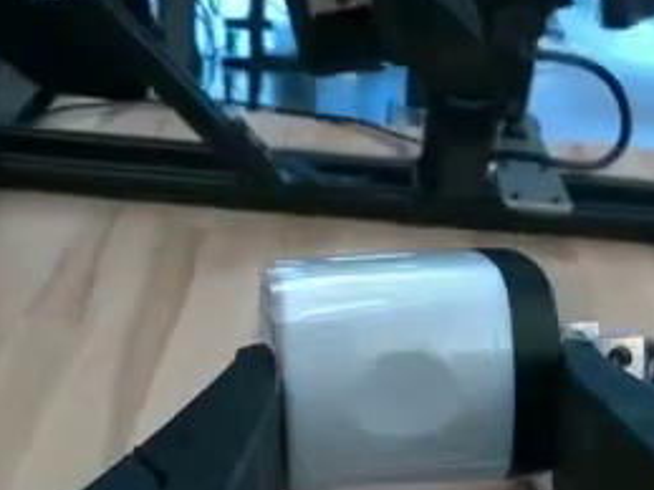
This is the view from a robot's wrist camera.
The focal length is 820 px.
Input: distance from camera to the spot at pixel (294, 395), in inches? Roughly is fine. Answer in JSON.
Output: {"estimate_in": 4}
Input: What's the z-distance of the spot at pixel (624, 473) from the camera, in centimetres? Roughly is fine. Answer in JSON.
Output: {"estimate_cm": 8}
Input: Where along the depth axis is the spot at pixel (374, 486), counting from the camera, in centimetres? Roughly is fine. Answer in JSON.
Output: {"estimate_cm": 10}
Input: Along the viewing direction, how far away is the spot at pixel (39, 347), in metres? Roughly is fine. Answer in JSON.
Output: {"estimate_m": 0.46}
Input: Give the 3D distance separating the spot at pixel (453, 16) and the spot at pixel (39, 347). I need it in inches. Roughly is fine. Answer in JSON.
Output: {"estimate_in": 12}
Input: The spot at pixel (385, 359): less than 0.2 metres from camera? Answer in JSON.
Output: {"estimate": true}
